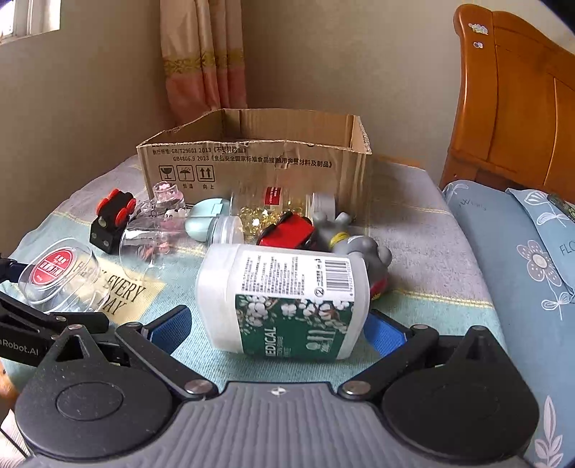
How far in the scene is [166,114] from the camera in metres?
0.73

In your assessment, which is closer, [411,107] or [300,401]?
[300,401]

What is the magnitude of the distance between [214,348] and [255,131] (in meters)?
0.41

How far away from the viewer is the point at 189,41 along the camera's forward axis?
532 mm

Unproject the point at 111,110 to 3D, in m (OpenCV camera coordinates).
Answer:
(-0.439, -0.361, 0.539)

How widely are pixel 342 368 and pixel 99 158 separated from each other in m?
0.72

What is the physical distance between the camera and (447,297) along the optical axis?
189 millimetres

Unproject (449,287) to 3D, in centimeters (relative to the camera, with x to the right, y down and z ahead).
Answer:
(14.9, 3.5, 19.7)

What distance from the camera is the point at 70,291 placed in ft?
0.50

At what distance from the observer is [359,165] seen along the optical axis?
0.740 feet

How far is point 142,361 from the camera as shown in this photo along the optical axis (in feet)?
0.21

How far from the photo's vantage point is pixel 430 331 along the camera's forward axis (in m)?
0.08

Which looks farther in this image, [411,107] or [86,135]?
[411,107]

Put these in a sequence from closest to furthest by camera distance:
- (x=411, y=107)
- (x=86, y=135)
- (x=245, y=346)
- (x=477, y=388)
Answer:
(x=477, y=388) → (x=245, y=346) → (x=86, y=135) → (x=411, y=107)

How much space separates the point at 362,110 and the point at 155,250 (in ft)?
2.84

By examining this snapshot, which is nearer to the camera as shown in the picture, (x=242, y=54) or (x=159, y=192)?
(x=159, y=192)

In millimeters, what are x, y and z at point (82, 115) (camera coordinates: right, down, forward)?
(-475, -320, 464)

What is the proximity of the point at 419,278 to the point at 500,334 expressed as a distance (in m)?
0.09

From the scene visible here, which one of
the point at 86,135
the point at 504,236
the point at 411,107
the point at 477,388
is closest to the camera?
the point at 477,388

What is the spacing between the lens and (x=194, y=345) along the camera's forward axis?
0.16m

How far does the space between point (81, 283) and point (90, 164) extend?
0.55m

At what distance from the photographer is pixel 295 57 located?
77.7 centimetres

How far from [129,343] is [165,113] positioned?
85.6 centimetres
